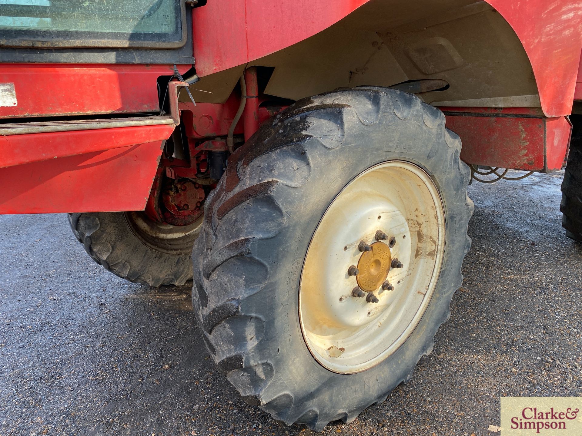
Which is more close to camera, the tractor tire at x=287, y=231 or the hub grease cap at x=373, y=267?
The tractor tire.
Determine the length of the hub grease cap at x=373, y=267.
0.22 m.
